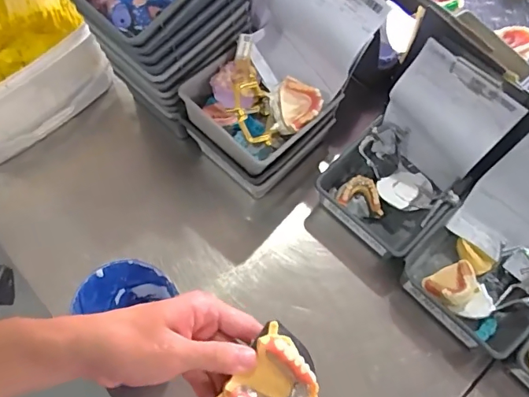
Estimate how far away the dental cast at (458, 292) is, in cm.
61.3
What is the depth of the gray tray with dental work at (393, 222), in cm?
68.3
